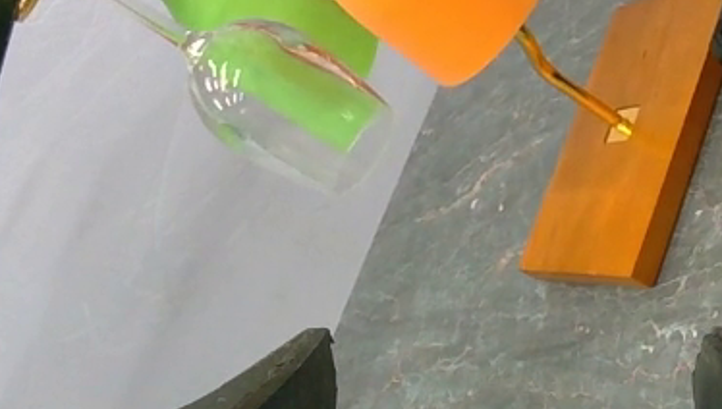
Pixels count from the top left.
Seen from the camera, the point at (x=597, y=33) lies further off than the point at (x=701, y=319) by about 0.236 m.
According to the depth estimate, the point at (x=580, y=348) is 0.496 m from the camera.
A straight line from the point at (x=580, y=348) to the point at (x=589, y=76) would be 0.236 m long.
